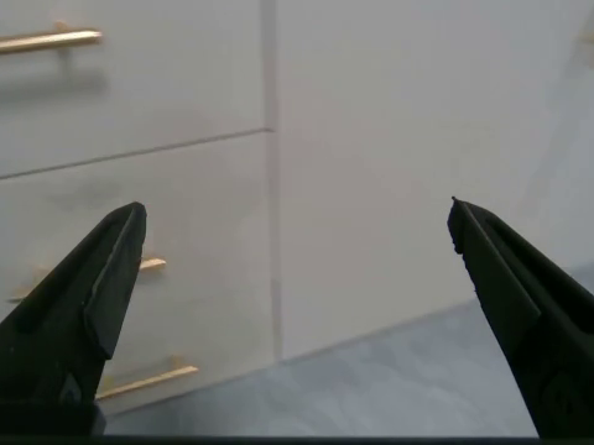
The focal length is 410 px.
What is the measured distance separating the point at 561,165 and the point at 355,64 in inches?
16.31

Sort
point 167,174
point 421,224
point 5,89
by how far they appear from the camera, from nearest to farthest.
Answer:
point 5,89, point 167,174, point 421,224

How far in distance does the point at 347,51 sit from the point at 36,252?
1.109ft

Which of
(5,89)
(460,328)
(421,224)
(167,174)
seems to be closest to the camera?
(5,89)

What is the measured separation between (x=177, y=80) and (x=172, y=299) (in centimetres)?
27.1

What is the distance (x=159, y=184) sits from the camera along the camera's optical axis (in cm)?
36.7

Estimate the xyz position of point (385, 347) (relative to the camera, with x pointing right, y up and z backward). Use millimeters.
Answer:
(164, -235, -766)

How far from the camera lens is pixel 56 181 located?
1.067 ft

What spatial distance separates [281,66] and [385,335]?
59.6cm

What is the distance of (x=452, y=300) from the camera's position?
81.4cm

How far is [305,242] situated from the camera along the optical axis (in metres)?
0.503

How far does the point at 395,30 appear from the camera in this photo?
35.7 centimetres

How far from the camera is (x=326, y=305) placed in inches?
24.34

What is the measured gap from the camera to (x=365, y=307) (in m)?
0.672

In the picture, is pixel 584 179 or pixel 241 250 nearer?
pixel 241 250

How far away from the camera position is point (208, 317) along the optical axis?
52.9 cm

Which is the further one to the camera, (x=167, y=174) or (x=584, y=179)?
(x=584, y=179)

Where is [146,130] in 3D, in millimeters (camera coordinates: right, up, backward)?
(-126, 77, -330)

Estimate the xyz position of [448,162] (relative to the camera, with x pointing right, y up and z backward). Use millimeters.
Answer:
(184, 73, -505)

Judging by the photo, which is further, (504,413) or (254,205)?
(504,413)

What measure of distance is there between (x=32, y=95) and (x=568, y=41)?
52.0cm

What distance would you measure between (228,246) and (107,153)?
17.2 centimetres

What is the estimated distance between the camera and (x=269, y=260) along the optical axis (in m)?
0.499
